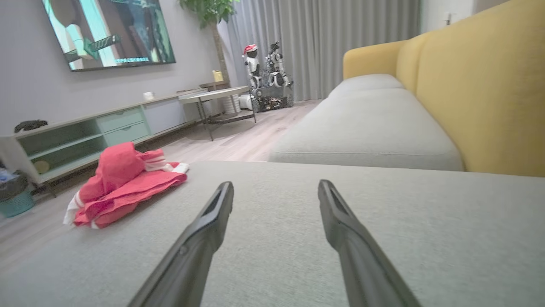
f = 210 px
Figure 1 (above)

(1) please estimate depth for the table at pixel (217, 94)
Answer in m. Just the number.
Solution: 2.07
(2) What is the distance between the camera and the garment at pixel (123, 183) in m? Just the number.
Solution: 0.43
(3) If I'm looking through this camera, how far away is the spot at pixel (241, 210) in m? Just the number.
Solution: 0.34
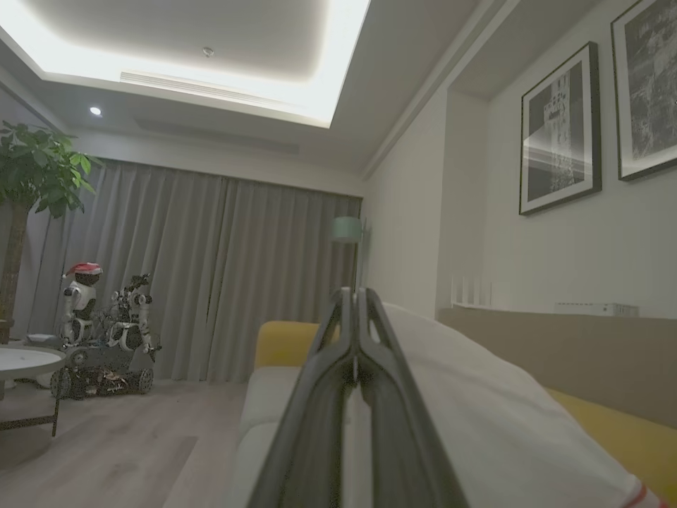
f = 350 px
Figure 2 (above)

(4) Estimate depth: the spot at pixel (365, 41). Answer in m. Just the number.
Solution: 2.07
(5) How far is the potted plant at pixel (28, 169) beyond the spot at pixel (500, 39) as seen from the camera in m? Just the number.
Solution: 0.85
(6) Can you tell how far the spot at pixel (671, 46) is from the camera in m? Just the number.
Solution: 0.98
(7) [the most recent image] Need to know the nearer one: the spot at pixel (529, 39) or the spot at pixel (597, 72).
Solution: spot at pixel (597, 72)
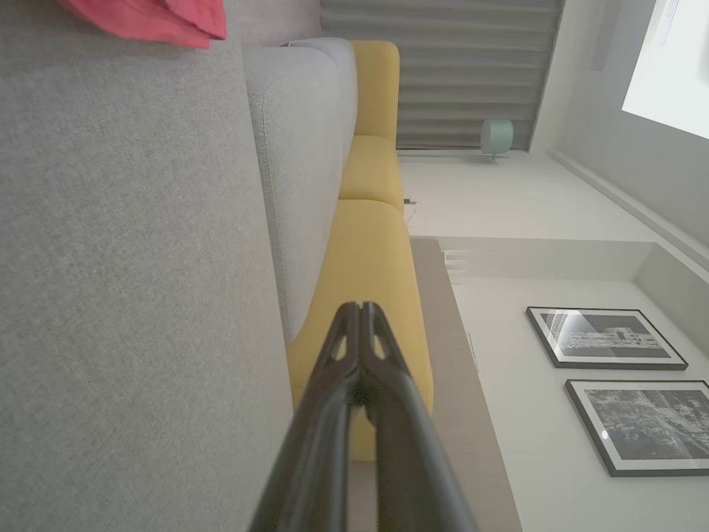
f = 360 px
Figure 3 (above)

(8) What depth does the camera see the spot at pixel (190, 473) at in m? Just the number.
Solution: 0.24
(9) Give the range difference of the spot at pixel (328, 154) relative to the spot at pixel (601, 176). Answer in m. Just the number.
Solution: -1.89
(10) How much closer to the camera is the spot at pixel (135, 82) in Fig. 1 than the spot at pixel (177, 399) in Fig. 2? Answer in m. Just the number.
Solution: 0.36
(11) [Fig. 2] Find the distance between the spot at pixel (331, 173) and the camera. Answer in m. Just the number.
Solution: 3.83
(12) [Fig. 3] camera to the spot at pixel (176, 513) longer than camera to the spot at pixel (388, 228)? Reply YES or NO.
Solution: NO
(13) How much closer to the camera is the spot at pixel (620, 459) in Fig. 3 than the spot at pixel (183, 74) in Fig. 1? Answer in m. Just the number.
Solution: 1.70
